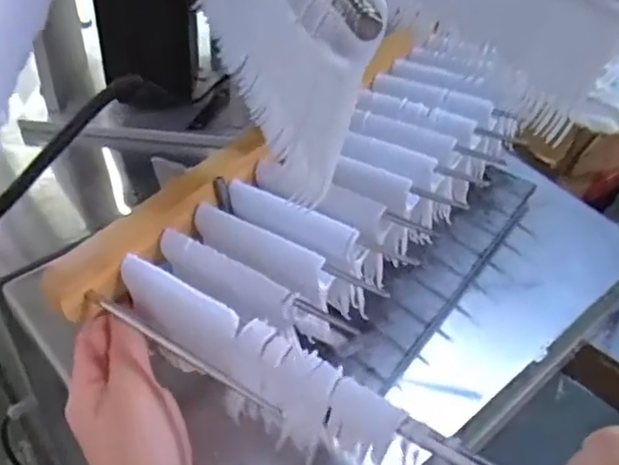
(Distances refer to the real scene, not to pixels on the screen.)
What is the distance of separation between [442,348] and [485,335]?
0.038 metres

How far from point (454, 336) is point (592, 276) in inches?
5.49

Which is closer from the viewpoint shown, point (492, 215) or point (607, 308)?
point (492, 215)

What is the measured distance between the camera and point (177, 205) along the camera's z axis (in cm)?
36.6

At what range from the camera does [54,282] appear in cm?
31.9

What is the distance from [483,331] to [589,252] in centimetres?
13.7

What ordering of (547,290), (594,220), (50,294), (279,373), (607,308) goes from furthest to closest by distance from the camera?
(607,308), (594,220), (547,290), (50,294), (279,373)

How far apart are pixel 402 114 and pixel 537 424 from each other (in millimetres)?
1450

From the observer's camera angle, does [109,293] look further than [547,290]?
No

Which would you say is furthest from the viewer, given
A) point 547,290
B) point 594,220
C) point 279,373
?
point 594,220

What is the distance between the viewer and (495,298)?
0.517 meters

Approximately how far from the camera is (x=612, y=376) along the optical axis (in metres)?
1.514

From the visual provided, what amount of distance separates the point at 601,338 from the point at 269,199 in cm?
140.5

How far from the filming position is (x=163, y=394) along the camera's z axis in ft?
0.984

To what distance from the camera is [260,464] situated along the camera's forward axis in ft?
1.316

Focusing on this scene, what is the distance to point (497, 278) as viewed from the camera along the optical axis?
1.745ft

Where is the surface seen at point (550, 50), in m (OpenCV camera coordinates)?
(0.090, -0.068, 0.235)

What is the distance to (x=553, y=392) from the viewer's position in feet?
5.361

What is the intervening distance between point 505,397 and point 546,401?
472 millimetres

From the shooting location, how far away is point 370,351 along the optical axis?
447mm

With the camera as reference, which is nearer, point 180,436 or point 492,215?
point 180,436

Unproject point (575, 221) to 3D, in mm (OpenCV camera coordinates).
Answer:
(244, -10, 581)

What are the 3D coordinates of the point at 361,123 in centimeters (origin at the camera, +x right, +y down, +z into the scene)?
(3.6, -7.6, 43.9)
